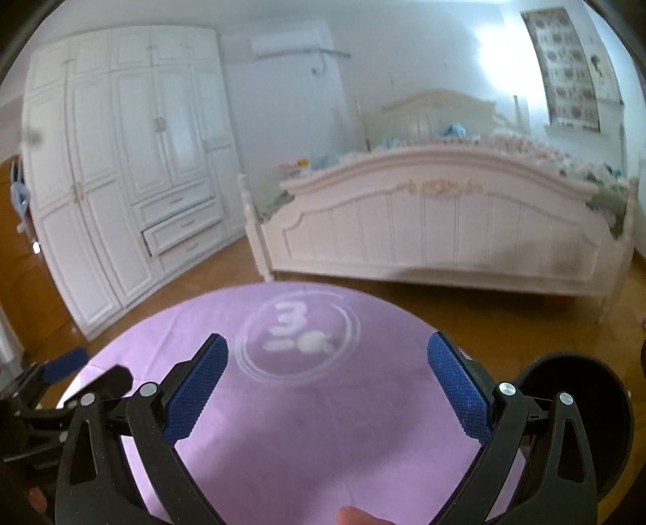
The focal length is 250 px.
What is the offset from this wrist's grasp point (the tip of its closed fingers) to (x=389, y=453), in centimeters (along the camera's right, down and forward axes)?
(4.7, 10.0, 1.5)

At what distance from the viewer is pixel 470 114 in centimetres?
201.5

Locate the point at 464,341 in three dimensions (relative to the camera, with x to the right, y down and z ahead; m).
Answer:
(0.567, 0.294, 0.869)

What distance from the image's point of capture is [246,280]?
68.09 inches

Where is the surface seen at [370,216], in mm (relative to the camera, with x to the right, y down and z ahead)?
(193, -221, 1011)

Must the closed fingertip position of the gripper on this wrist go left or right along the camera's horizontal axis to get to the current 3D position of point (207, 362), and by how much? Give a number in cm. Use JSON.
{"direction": "left", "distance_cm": 4.8}

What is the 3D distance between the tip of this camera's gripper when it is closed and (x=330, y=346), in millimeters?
139

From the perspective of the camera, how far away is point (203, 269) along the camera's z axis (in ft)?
6.76

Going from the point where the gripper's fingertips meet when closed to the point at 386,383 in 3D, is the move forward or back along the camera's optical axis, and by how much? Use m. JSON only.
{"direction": "forward", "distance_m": 0.073}

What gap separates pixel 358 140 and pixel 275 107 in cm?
110.8

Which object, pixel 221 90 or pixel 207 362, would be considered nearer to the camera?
pixel 207 362

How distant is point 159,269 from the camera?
6.019ft

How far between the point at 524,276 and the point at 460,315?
0.35 m

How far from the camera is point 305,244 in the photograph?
1246 mm

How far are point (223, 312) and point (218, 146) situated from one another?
253.9cm

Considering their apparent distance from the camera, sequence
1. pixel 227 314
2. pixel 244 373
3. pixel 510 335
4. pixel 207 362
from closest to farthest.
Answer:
pixel 207 362, pixel 244 373, pixel 227 314, pixel 510 335

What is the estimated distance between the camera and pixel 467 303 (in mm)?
1056

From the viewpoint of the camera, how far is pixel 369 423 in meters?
0.17

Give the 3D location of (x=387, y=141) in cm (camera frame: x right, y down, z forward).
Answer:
(72.4, -146.5, 254.0)

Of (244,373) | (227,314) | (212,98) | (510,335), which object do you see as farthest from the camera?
(212,98)

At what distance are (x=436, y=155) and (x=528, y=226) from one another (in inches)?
17.78

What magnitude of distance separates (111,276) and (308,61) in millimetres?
3128

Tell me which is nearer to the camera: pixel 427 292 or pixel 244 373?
pixel 244 373

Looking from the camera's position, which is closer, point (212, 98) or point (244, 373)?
point (244, 373)

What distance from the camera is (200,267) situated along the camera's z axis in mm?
2116

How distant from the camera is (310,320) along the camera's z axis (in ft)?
0.99

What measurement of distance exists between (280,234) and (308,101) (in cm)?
224.2
